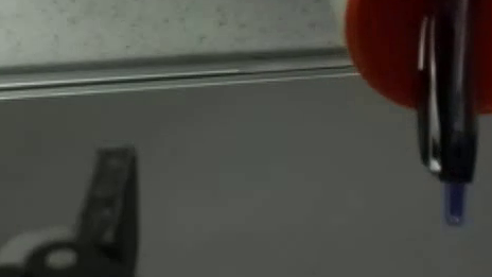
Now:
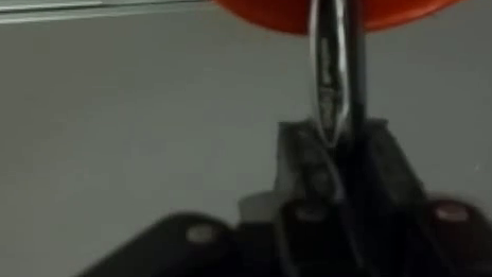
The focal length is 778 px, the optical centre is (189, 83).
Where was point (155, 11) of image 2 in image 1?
[286, 77]
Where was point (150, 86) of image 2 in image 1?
[276, 143]
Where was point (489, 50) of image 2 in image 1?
out of view
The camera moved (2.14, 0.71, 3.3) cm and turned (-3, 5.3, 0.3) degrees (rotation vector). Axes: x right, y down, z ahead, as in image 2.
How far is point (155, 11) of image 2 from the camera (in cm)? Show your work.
In image 1: (286, 77)
Lens distortion: small
With the camera's turn undone = (286, 77) rotated by (3, -5.3, -0.3) degrees = (213, 36)
Disparity in x = 213 - 155 = 58 px
Pixels from centre = 213 - 189 = 24 px
Depth = (focal length * move right - pixels from centre * move ahead) / disparity = (778 * 2.14 - 24 * 3.3) / 58 = (1664.92 - 79.2) / 58 = 1585.72 / 58 = 27.3 cm
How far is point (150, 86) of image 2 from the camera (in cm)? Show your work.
In image 1: (276, 143)
Lens distortion: small
With the camera's turn undone = (276, 143) rotated by (3, -5.3, -0.3) degrees = (204, 102)
Disparity in x = 204 - 150 = 54 px
Pixels from centre = 204 - 189 = 15 px
Depth = (focal length * move right - pixels from centre * move ahead) / disparity = (778 * 2.14 - 15 * 3.3) / 54 = (1664.92 - 49.5) / 54 = 1615.42 / 54 = 29.9 cm
